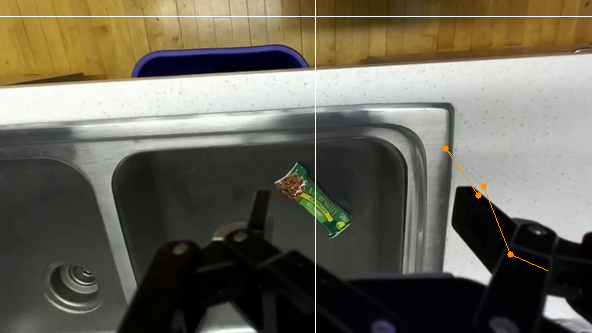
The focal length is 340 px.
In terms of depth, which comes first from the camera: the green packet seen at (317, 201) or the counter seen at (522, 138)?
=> The counter
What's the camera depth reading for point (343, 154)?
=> 20.5 inches
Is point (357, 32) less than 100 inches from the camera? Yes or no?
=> Yes
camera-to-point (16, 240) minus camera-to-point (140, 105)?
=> 5.2 inches
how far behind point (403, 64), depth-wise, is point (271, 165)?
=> 6.8 inches
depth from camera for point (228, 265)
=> 4.1 inches
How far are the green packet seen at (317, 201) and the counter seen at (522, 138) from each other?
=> 11.1 inches
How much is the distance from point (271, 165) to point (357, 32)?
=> 32.3 inches
